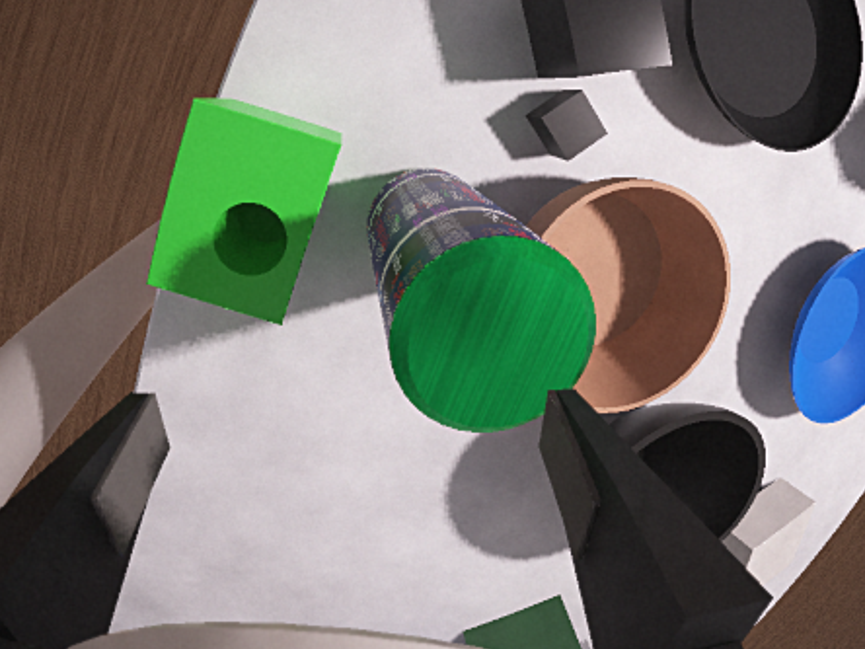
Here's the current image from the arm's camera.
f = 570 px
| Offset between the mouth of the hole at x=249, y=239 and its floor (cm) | 5 cm |
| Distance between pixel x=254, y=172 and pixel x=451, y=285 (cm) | 9 cm |
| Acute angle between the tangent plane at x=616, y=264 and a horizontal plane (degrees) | 0 degrees |
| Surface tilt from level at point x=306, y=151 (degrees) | 0 degrees |
